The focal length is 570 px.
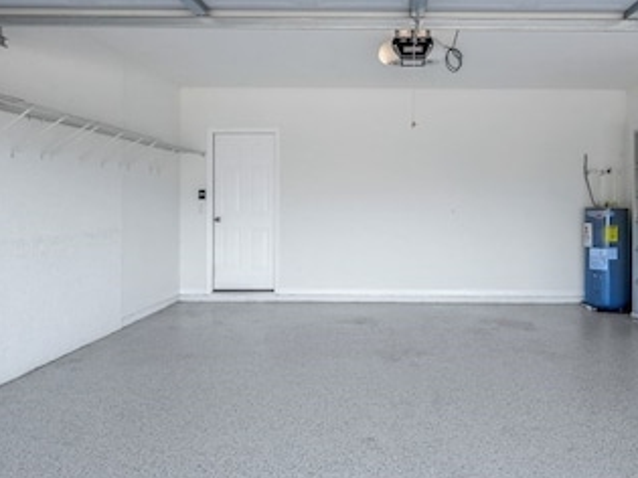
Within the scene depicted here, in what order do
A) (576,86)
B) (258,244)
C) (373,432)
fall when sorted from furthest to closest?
(258,244)
(576,86)
(373,432)

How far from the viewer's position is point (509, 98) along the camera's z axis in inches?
246

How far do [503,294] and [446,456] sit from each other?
13.2 feet

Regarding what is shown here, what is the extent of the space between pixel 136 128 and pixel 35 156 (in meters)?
1.53

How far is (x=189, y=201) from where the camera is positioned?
23.0ft

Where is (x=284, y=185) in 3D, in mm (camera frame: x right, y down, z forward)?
(-364, -640, 6772)

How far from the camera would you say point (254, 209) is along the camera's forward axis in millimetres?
6896

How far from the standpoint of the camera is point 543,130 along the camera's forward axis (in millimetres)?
6215

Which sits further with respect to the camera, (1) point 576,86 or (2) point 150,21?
(1) point 576,86

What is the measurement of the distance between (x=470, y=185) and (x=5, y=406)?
188 inches

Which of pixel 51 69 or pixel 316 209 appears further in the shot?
pixel 316 209

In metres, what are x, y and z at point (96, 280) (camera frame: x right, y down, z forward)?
(-1.82, 0.33, 5.12)

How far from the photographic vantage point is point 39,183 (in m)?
4.35

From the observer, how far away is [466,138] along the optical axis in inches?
251

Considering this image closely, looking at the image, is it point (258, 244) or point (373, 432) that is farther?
point (258, 244)

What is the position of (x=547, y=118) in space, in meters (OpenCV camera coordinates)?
(2.63, -1.39, 6.19)

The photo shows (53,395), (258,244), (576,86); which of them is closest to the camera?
(53,395)

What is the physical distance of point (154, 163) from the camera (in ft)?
20.3

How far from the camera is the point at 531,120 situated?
245 inches

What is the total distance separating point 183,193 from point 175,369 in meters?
3.12

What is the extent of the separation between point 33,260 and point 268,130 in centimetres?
315

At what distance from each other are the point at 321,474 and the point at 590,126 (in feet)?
17.1

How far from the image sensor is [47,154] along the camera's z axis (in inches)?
174
